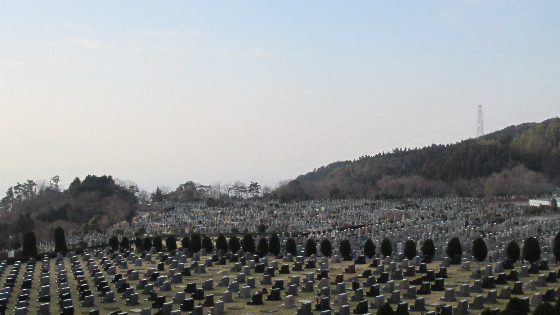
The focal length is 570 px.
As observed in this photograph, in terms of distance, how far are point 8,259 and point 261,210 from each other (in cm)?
3295

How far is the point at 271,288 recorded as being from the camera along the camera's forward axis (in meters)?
22.7

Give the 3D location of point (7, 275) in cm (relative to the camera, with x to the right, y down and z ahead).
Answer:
(-1429, 616, 2996)

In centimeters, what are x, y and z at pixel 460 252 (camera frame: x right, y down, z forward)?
(894, 470, 2865)

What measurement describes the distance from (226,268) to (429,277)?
10.8 meters

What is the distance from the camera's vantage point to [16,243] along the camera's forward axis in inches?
1955

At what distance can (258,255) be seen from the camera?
3267 centimetres

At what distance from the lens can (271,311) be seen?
19.0 meters

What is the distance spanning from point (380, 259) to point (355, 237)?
7.37 meters

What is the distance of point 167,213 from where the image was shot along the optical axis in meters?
69.6

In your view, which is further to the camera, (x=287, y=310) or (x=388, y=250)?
(x=388, y=250)

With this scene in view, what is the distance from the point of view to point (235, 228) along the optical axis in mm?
48508

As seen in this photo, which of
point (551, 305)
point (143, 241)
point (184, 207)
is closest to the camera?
point (551, 305)

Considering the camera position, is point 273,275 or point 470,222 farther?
point 470,222

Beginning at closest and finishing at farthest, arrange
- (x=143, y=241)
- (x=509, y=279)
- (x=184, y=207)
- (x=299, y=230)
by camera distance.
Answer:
(x=509, y=279) < (x=143, y=241) < (x=299, y=230) < (x=184, y=207)

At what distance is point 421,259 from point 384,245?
202cm

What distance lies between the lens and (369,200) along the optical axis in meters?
73.7

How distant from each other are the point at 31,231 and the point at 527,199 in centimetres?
5472

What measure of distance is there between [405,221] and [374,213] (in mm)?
8449

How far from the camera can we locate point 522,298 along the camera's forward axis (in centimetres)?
1619

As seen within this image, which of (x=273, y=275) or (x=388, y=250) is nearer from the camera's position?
(x=273, y=275)

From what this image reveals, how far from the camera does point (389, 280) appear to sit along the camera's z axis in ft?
73.6

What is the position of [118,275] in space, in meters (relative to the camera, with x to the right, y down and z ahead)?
(-7.31, 5.34, 25.91)
